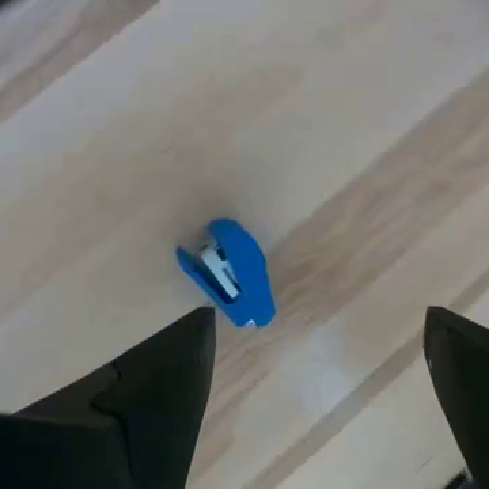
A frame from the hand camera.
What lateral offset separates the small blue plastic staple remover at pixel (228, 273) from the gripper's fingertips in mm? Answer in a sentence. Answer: The horizontal offset in the image from the tool tip to the small blue plastic staple remover at pixel (228, 273) is 28 millimetres to the left.
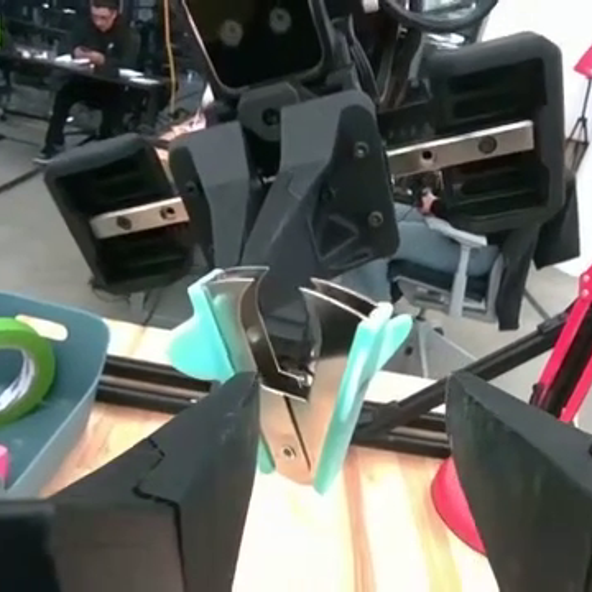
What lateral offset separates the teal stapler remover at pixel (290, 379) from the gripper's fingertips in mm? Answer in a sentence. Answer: The horizontal offset in the image from the tool tip to the teal stapler remover at pixel (290, 379) is 14 millimetres to the left.
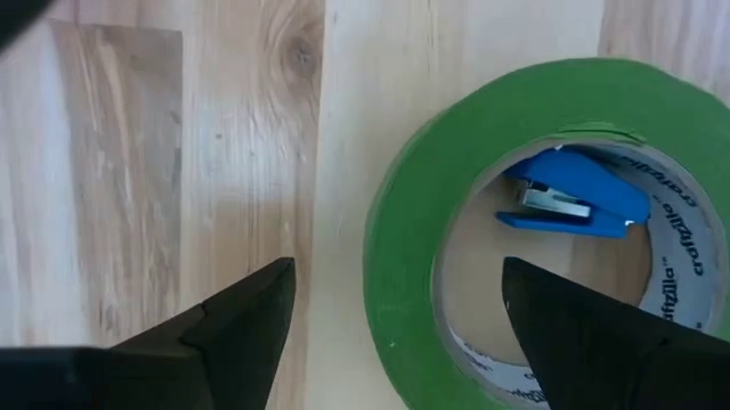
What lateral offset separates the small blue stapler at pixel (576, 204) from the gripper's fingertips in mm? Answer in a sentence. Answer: The horizontal offset in the image from the tool tip to the small blue stapler at pixel (576, 204) is 49 millimetres to the right.
